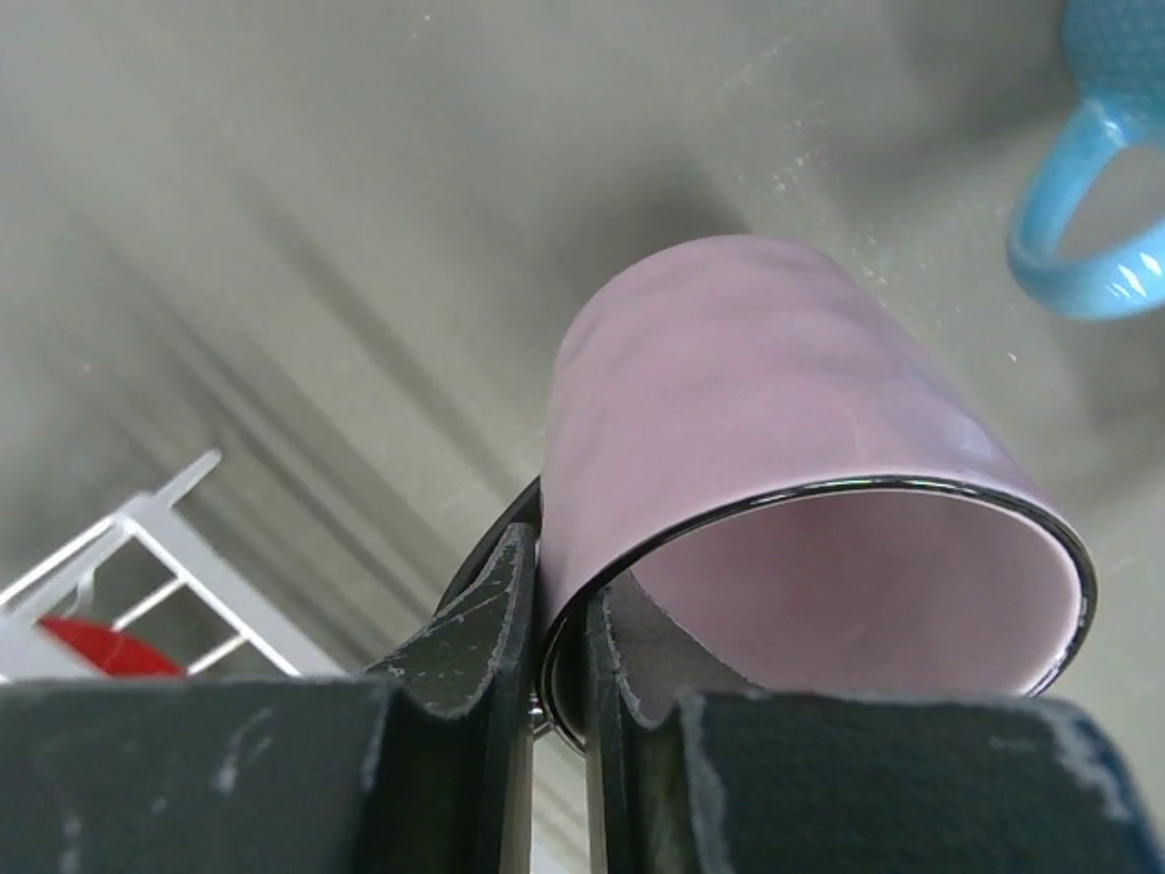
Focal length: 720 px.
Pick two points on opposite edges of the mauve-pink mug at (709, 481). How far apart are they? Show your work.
Physical span ≈ 7.5 cm
Edge pixels: (544, 499), (1005, 451)
Span in the image = sqrt((1005 - 544)^2 + (499 - 451)^2) = 463 px
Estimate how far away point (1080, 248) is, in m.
0.21
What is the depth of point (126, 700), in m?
0.03
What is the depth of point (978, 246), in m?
0.21
